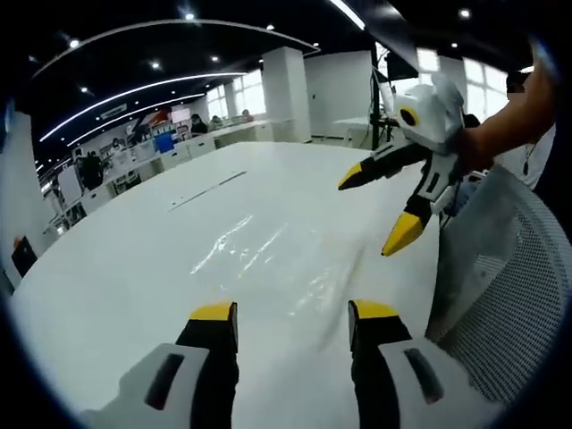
dist pixel (323, 222) to pixel (313, 128)? Give it in mm.
Answer: 4913
Please tell me the depth of pixel (313, 128) as seen from the camera. Give it in mm.
Answer: 4640
Camera distance of pixel (323, 222)? Give it in mm.
Answer: 340
I need to know: is pixel (375, 300) over 100 millimeters from the camera?
Answer: yep
Does pixel (279, 157) appear deeper in the image than pixel (392, 227)?
Answer: yep
Please determine whether pixel (218, 161) is closer to the camera than pixel (181, 113).
Answer: yep
how far between pixel (375, 300) and pixel (181, 113)
Give it in mm.
Answer: 5780
If I drew a straight line from pixel (218, 161) to pixel (392, 227), how long would it be? Give it in mm.
Answer: 808
